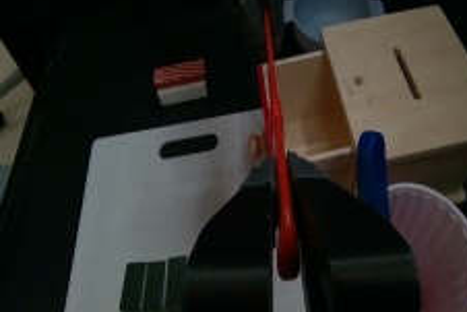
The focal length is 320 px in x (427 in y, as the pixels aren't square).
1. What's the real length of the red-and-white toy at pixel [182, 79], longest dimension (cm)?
It's about 7.2 centimeters long.
